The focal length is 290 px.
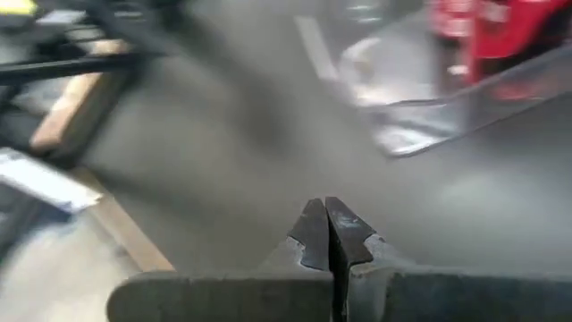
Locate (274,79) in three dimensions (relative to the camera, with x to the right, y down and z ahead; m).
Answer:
(-0.020, -0.111, 0.384)

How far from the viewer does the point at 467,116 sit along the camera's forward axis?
0.260 meters

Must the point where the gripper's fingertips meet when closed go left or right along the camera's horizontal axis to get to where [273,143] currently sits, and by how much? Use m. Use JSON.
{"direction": "left", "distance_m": 0.030}

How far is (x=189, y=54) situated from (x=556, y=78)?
48.6cm

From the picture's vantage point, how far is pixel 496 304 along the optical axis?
3.5 cm

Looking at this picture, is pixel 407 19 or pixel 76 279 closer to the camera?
pixel 407 19

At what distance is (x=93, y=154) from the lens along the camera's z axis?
1.721 ft

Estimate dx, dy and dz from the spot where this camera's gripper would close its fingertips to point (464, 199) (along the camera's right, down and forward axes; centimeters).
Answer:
(13.4, 1.2, 12.9)

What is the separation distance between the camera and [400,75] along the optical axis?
30.4cm

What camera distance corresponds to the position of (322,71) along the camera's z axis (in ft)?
1.159

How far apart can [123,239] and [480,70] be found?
477 millimetres

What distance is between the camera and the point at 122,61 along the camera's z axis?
51.8cm

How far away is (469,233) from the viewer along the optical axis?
229 millimetres

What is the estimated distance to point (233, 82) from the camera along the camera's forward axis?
41.9 centimetres

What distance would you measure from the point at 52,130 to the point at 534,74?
0.710 meters

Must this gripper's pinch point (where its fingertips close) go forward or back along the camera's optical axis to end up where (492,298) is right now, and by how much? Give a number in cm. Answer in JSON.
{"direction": "back", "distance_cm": 7.4}

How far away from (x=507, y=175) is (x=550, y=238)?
5.2cm

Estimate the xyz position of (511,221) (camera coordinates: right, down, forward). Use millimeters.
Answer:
(170, 45, 220)

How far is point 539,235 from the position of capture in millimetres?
209

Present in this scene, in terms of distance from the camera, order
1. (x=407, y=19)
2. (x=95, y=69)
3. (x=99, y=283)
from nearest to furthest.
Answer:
(x=407, y=19) < (x=99, y=283) < (x=95, y=69)

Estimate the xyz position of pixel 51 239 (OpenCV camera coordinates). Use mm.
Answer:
(-405, 130, 486)

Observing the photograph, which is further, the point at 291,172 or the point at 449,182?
the point at 291,172

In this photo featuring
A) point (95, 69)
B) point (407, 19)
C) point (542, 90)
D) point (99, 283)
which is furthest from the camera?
point (95, 69)

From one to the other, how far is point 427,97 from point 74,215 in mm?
555

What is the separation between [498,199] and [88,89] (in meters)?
0.662

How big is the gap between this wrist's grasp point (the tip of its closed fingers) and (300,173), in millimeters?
208

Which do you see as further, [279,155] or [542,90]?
[279,155]
